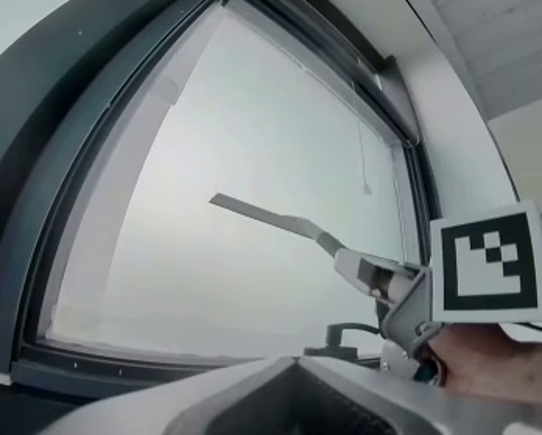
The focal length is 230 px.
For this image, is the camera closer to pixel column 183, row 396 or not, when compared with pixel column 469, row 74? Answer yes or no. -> Yes.
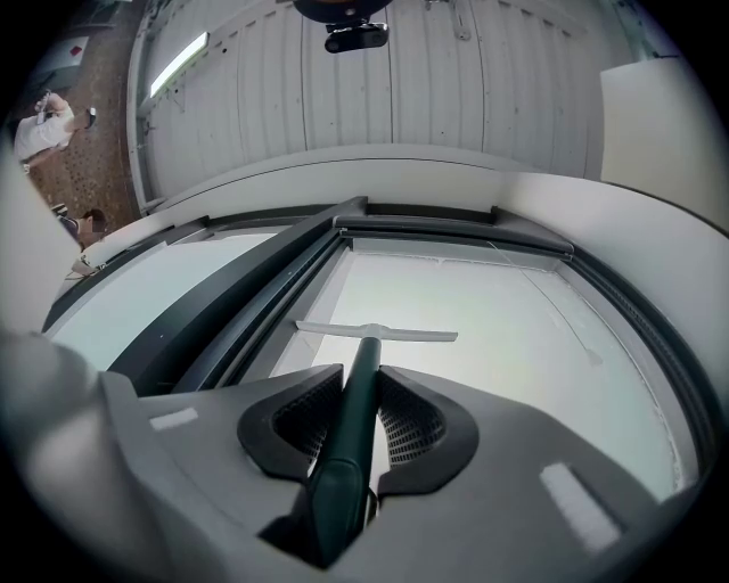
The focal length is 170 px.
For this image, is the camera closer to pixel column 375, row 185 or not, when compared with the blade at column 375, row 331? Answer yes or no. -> No.
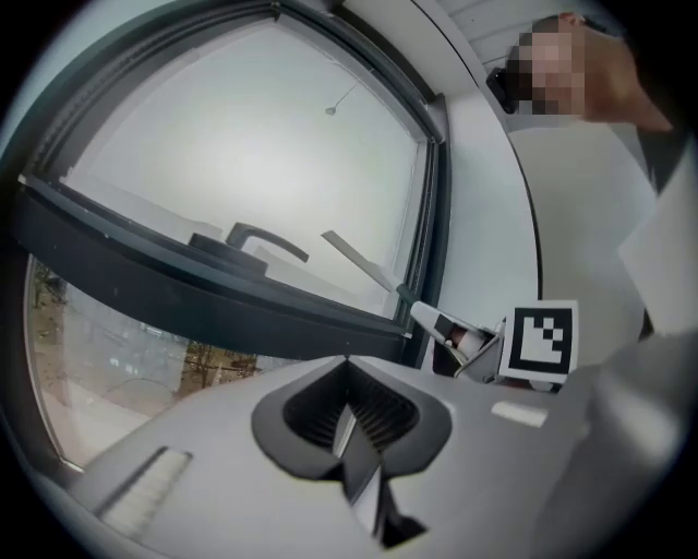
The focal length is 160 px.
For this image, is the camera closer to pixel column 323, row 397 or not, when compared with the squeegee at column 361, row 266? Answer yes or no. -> Yes.
